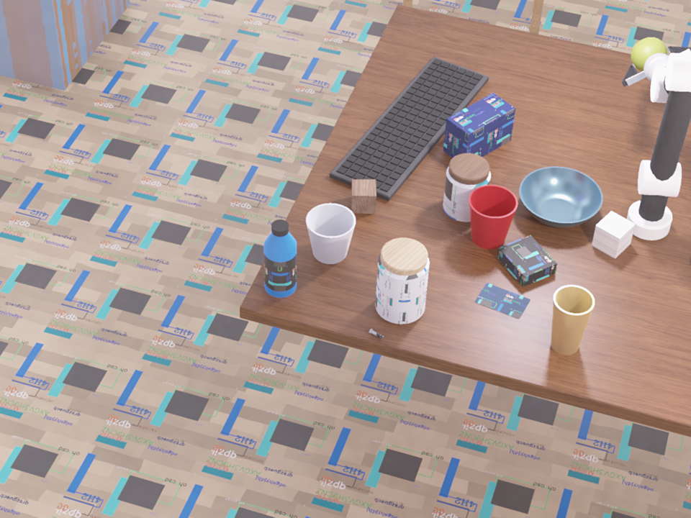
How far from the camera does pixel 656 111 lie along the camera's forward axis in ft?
9.512

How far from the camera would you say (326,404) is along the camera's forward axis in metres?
3.211

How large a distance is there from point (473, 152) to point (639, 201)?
1.087ft

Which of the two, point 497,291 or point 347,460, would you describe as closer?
point 497,291

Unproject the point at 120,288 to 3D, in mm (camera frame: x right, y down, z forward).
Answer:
(-547, 73, 3446)

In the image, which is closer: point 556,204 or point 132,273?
point 556,204

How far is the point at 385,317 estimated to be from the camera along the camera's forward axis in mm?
2462

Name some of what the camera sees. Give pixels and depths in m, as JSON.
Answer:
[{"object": "keyboard", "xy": [409, 126], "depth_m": 2.819}, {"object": "bottle", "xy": [280, 260], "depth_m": 2.439}]

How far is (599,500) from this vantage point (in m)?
3.046

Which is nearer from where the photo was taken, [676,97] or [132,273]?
[676,97]

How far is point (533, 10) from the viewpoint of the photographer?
4.139 metres

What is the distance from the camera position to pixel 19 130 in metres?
3.851

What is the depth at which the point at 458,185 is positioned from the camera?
259.0cm

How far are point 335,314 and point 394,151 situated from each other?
43.2cm

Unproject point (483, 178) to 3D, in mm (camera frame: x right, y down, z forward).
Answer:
(251, -147, 2583)

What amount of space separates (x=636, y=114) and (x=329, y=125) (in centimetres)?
119.7

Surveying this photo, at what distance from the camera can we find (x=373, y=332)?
2443mm

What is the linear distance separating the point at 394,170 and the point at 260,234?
92.8 cm
